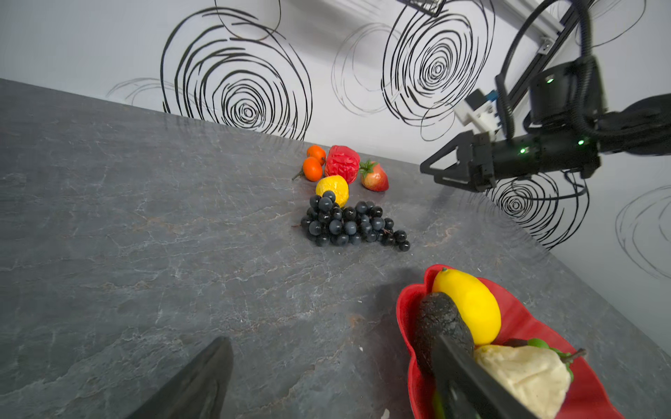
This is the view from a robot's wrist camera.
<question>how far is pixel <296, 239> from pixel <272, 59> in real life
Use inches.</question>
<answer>15.7 inches</answer>
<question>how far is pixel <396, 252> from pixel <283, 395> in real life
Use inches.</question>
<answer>10.0 inches</answer>
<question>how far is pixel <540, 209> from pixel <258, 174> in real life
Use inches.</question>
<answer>30.9 inches</answer>
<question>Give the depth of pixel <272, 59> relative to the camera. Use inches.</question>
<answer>20.0 inches</answer>
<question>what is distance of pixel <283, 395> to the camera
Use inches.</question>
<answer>7.7 inches</answer>
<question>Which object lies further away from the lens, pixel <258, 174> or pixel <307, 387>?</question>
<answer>pixel <258, 174></answer>
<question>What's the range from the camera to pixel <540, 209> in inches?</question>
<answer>26.9 inches</answer>
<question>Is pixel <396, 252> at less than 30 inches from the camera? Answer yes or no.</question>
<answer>yes</answer>
